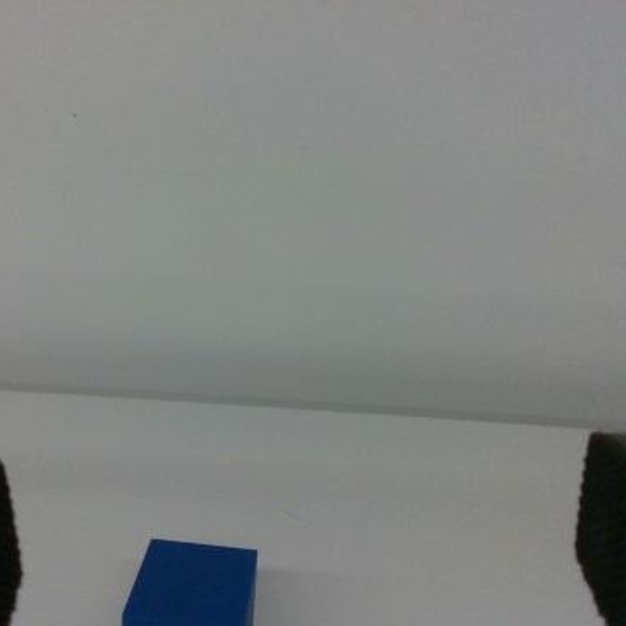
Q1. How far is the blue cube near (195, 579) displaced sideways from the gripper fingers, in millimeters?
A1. left by 41 mm

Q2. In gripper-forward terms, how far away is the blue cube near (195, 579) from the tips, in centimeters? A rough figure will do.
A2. 21 cm

